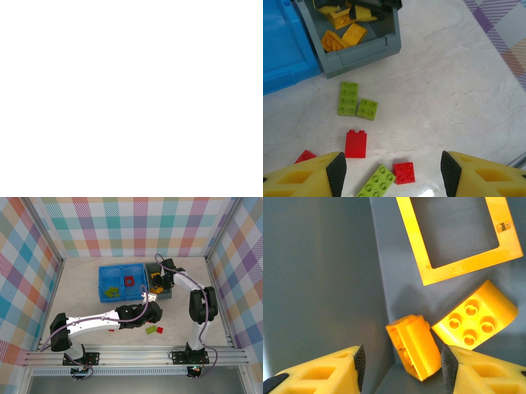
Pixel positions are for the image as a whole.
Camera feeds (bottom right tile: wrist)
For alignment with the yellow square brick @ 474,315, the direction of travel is right.
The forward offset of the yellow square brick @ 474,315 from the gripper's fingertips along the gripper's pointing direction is 0.036 m.
